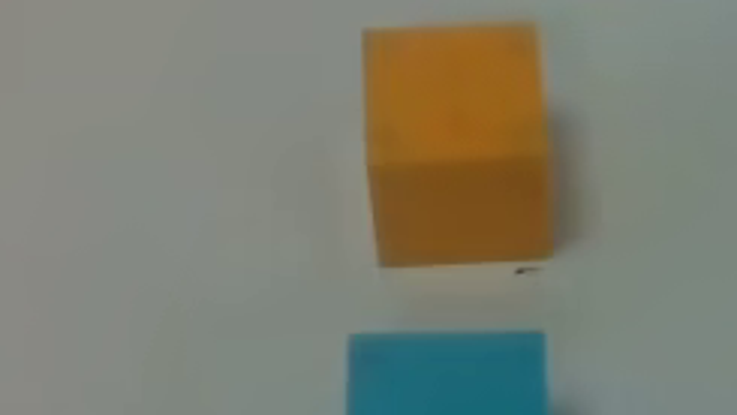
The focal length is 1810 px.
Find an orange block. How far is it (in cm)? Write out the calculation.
Location: (458, 109)
Edge pixels: (453, 29), (464, 260)
Size in the image = sqrt((464 - 453)**2 + (260 - 29)**2) = 231 px
Actual size ~ 5.4 cm
Distance from the camera = focal length * actual size / size in the image = 1810 * 5.4 / 231 = 42.3 cm
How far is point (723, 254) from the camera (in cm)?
44.1
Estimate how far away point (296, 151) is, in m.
0.46
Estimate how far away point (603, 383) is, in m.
0.42
